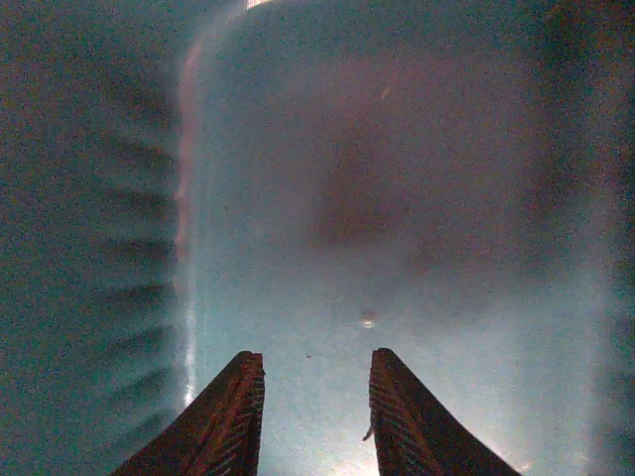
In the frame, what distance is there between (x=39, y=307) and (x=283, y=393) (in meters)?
0.08

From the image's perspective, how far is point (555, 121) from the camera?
10.9cm

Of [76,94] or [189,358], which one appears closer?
[76,94]

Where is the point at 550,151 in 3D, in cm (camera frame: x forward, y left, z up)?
(11.0, -6.8, 2.4)

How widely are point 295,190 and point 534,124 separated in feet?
0.24

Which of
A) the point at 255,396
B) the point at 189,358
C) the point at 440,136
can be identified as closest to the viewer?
the point at 255,396

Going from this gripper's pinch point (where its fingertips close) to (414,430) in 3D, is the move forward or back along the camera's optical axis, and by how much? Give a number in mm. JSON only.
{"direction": "back", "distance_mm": 32}

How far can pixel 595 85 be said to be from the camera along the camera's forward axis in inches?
4.14

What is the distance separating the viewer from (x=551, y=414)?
0.11 metres

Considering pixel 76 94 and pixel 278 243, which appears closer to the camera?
pixel 76 94

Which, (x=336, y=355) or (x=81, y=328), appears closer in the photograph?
(x=81, y=328)

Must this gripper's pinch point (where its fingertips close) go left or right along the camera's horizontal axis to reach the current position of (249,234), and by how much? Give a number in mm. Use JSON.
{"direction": "left", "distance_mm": 23}

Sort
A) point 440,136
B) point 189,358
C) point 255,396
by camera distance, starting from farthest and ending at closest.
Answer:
1. point 189,358
2. point 440,136
3. point 255,396

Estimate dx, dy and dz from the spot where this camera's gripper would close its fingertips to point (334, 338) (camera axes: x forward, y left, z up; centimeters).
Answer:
(3.2, -0.6, -0.1)

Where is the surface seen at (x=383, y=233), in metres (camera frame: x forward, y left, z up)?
(0.122, -0.022, 0.001)

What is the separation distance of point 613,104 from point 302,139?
8.9 cm

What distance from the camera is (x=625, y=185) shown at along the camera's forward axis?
0.10 meters

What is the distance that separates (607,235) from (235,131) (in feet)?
0.39

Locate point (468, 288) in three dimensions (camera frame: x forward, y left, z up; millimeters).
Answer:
(116, -47, -16)

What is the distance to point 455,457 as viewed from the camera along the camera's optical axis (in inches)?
2.03

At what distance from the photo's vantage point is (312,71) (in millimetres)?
125

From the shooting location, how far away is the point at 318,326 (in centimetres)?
12.8

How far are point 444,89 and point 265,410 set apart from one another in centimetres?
12.1

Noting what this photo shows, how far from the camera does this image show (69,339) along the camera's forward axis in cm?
10.3

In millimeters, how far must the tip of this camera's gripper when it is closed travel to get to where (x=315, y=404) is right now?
42

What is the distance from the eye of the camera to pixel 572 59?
0.349 ft

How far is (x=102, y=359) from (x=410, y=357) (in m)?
0.09
